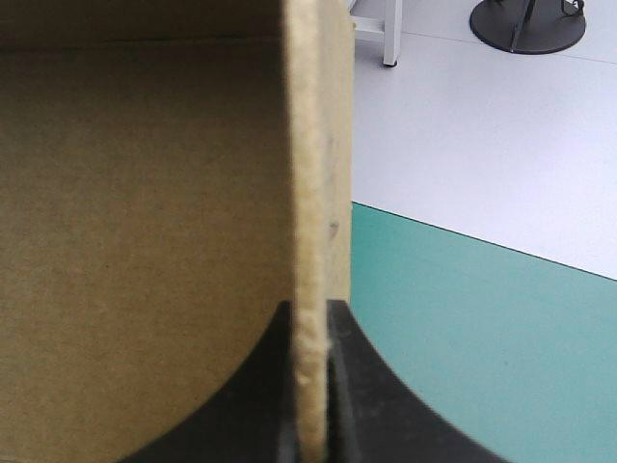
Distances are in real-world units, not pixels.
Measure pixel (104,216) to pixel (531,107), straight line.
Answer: It comes to 1.744 m.
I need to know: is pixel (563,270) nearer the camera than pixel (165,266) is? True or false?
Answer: false
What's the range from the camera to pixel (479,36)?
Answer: 1.988 m, roughly.
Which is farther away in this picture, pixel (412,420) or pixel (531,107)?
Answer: Pixel (531,107), it's more distant.
